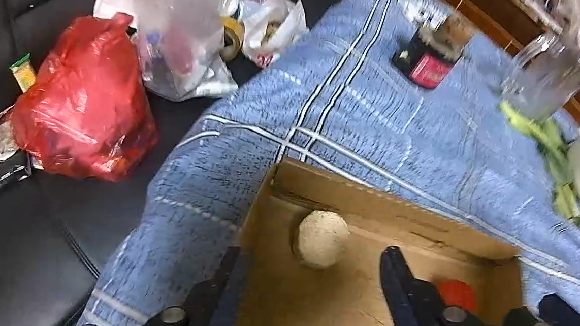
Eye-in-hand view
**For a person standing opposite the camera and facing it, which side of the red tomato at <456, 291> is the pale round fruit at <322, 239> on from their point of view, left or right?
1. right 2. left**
1

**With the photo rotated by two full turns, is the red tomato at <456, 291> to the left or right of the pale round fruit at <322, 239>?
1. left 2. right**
2

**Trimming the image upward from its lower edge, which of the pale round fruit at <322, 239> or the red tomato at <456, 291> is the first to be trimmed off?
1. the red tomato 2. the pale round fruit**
1

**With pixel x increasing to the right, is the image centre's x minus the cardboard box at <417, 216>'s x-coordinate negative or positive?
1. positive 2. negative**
2

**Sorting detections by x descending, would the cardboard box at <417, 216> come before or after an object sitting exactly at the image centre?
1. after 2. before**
2

